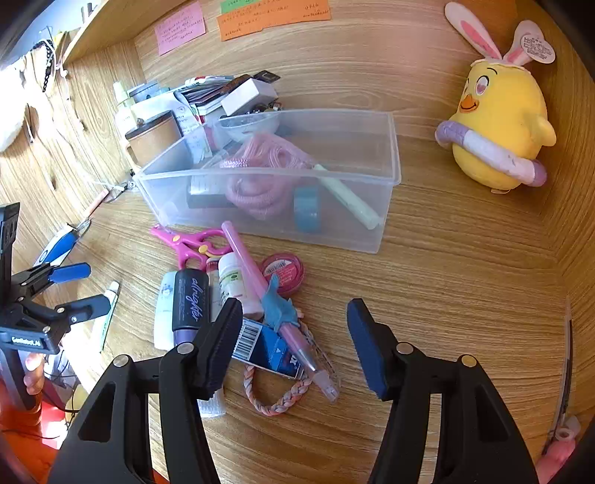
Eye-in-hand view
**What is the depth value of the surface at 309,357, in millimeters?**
Depth: 118 millimeters.

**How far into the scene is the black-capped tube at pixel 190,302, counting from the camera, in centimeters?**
13.4 centimeters from the camera.

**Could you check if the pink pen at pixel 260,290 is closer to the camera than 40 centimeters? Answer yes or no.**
yes

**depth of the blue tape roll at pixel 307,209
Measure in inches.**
The blue tape roll at pixel 307,209 sits about 6.6 inches away.

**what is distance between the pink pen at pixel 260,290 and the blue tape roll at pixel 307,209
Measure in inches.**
Roughly 2.7 inches.

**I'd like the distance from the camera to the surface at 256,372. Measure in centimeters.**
13.3 centimeters or so.

